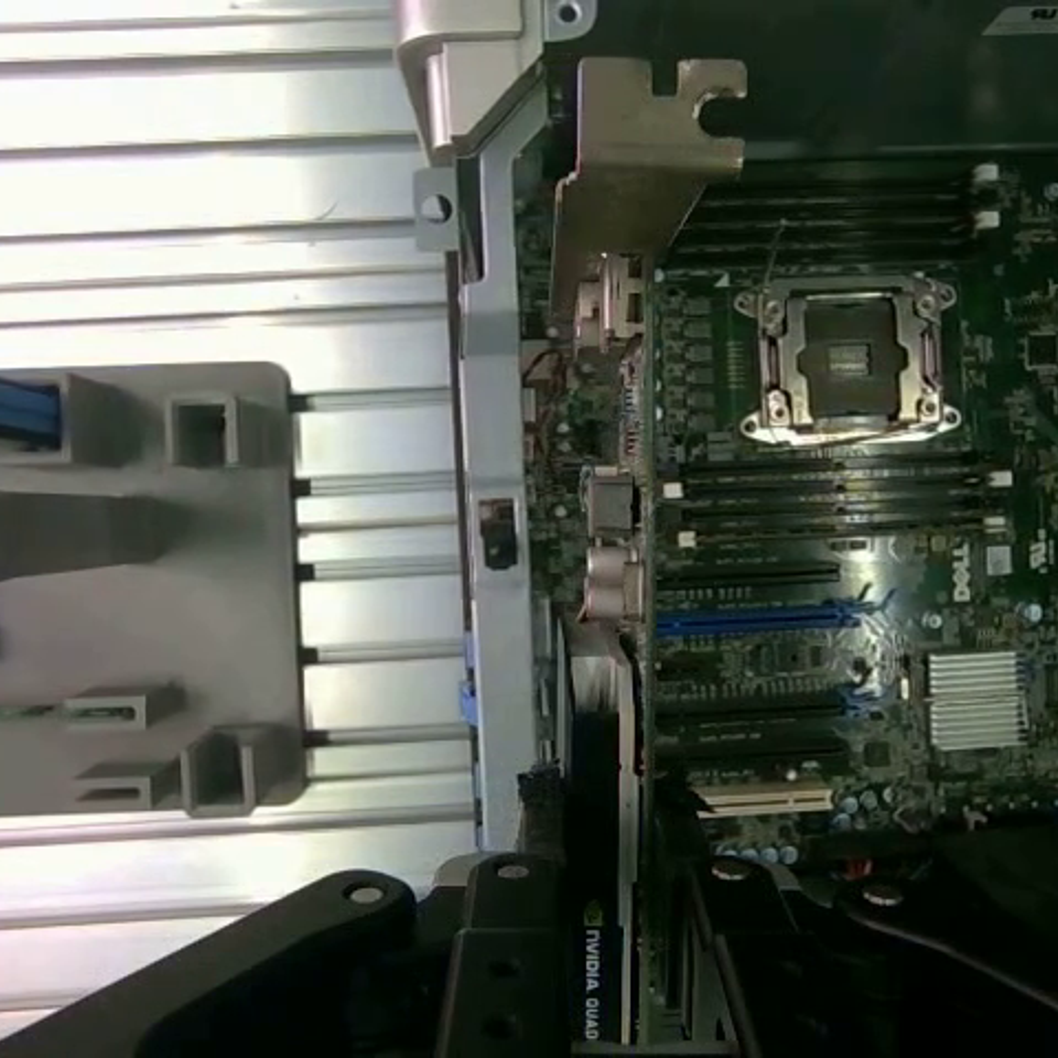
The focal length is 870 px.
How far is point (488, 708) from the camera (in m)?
0.246
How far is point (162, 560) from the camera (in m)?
0.403
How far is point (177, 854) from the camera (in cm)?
41.3
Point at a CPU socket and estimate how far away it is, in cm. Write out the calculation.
Pixel: (849, 347)
Edges: (761, 363), (939, 357)
Size in pixels = √((939 - 761)² + (363 - 357)²) = 178 px
True size ≈ 8.2 cm
Depth = focal length × true size / size in pixels = 870 × 8.2 / 178 = 40.1 cm
